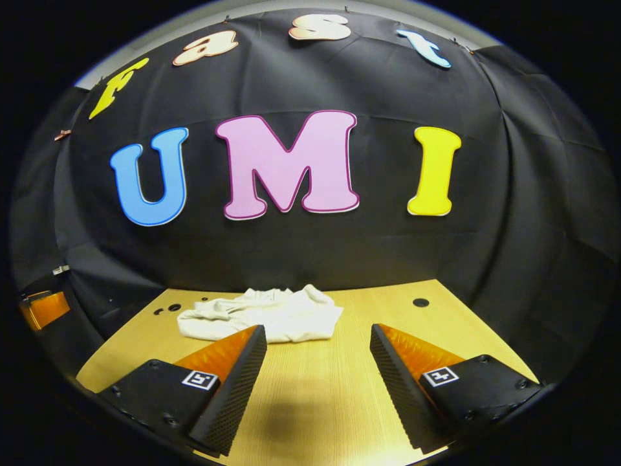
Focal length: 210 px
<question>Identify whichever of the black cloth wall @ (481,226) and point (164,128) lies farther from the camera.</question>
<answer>the black cloth wall @ (481,226)</answer>
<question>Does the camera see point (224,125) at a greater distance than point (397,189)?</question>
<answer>nope</answer>
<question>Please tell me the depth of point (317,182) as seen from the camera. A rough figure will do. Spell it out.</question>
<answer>fifty-four centimetres</answer>
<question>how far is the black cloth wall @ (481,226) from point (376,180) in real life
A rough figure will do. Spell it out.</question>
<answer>fifty centimetres</answer>
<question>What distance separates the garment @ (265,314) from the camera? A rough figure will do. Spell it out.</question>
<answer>fifty-seven centimetres</answer>
